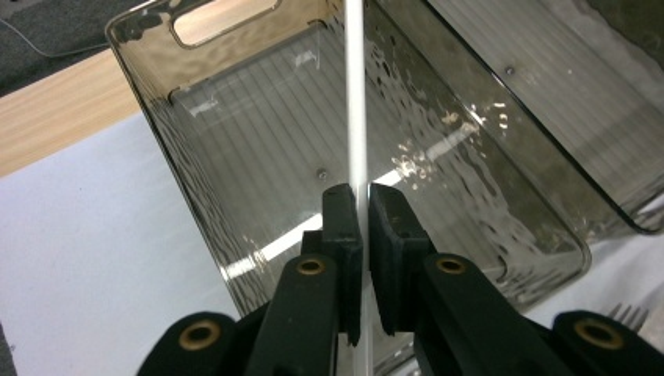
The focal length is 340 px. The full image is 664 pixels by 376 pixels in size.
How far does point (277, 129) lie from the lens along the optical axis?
0.266 m

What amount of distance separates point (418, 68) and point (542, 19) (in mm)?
178

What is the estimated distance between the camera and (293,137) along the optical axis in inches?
10.38

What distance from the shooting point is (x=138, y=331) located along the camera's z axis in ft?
0.734

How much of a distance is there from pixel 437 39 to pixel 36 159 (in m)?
0.310

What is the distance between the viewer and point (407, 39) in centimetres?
20.3

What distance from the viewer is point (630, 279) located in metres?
0.228

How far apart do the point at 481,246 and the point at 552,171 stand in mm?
71

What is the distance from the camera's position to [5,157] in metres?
0.264

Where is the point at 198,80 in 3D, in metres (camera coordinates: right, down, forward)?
(-0.111, -0.090, 0.281)

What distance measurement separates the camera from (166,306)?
22.8cm

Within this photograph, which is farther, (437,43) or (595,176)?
(595,176)

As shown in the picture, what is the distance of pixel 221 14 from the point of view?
0.819ft

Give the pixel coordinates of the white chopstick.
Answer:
(356, 102)

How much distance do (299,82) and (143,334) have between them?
216mm

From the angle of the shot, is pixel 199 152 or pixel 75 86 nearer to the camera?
pixel 199 152

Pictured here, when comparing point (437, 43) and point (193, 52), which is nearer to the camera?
point (437, 43)

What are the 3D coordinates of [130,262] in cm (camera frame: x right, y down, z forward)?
(-14.2, 5.2, 23.8)
